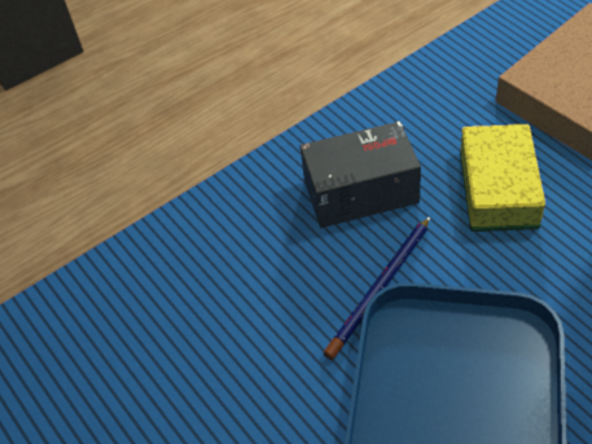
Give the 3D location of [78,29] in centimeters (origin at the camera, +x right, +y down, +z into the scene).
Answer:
(-51.8, -46.3, 208.3)

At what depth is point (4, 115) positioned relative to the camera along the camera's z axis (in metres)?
1.920

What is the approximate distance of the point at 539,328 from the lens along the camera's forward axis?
613mm

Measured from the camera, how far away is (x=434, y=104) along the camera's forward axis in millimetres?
764

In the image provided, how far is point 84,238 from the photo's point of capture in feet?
5.556

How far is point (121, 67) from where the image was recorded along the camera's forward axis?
1.986m

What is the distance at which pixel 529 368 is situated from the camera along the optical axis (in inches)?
23.41

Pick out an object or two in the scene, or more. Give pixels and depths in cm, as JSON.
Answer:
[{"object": "sponge", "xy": [501, 179], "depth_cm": 66.1}, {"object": "box", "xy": [360, 174], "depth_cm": 66.0}]

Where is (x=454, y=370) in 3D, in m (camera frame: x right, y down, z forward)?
(0.112, 0.106, 0.599)

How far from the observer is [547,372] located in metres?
0.592

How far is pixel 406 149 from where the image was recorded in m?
0.671
